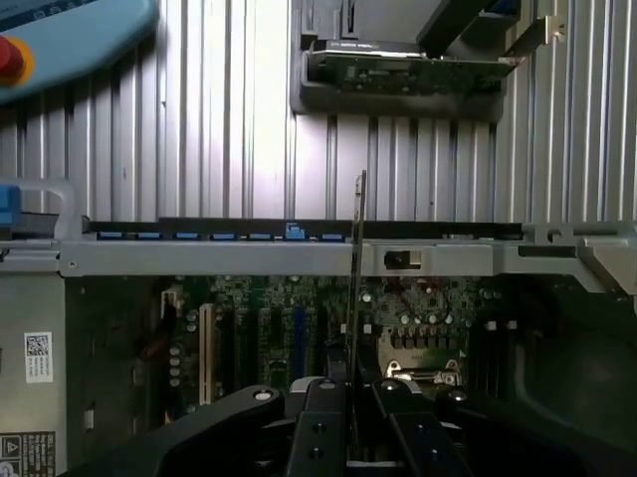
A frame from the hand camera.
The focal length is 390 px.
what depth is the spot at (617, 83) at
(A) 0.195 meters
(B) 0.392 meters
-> (B)
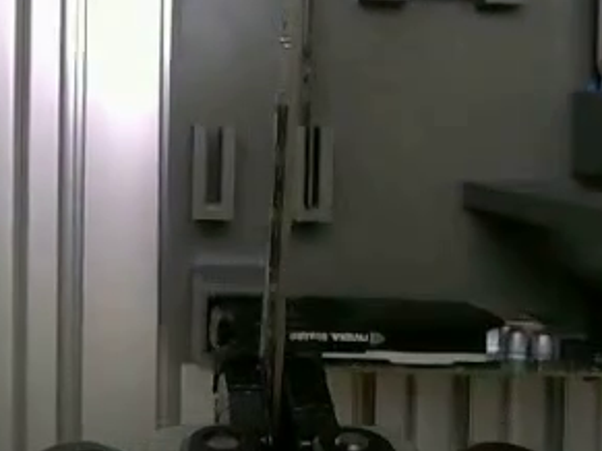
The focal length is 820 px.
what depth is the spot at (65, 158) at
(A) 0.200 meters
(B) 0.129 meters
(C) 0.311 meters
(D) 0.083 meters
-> (C)
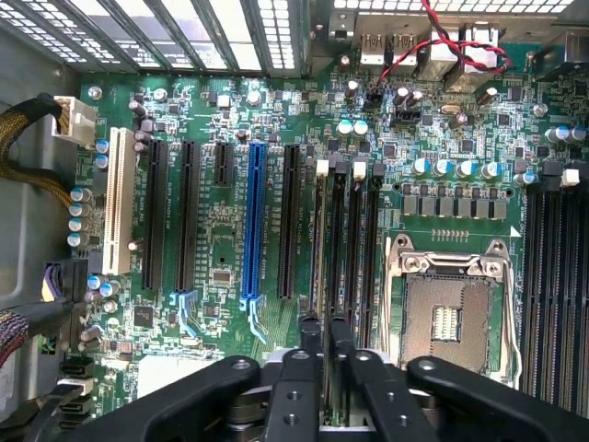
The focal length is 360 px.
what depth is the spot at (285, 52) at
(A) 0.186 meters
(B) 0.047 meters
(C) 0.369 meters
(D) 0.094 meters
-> (A)
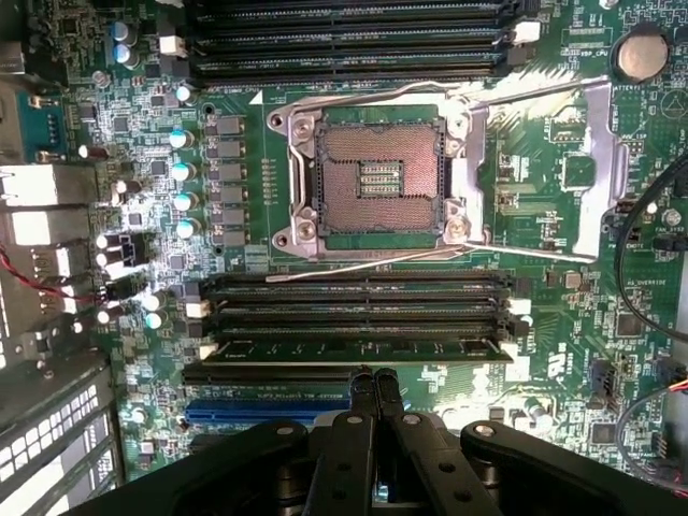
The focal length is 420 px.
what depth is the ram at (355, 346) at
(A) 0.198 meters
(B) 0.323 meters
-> (A)
